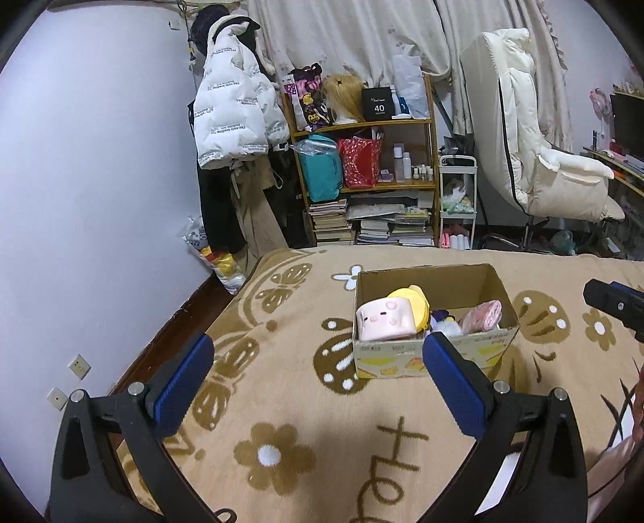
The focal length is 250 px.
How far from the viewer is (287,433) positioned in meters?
0.304

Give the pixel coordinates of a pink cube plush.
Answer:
(385, 320)

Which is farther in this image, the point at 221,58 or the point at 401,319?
the point at 221,58

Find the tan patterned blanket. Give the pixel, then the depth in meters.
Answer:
(282, 402), 0.351 meters

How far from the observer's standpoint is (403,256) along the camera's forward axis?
64.2 centimetres

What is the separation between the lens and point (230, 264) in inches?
50.33

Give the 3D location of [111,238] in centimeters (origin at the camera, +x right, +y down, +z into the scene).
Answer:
(-93.7, -11.0, 82.8)

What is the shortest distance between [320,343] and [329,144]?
965 mm

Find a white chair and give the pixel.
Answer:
[535,161]

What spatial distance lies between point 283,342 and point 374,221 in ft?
3.227

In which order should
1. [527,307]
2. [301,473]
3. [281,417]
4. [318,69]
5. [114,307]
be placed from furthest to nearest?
[318,69] → [114,307] → [527,307] → [281,417] → [301,473]

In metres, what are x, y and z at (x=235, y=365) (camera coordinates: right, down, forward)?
(-0.158, 0.196, 0.424)

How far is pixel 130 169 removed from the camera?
0.877m

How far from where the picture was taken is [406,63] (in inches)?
32.12

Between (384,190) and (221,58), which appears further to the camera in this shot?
(384,190)

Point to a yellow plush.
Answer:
[415, 300]

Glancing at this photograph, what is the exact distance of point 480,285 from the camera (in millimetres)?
391

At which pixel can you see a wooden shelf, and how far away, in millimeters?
(389, 187), 1156 millimeters

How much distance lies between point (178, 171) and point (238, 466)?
1354mm

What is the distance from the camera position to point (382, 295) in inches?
17.30

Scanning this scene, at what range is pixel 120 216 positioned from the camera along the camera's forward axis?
34.03 inches

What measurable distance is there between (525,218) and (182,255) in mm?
2126

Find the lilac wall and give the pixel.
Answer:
[81, 201]
